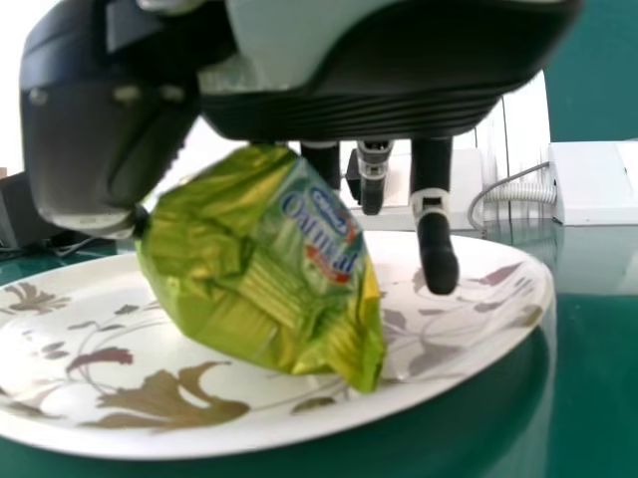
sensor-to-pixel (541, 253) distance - 0.25 m
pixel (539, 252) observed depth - 0.25 m
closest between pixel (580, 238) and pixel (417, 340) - Pixel (417, 340)
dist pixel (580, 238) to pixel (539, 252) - 0.07 m
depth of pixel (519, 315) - 0.09 m
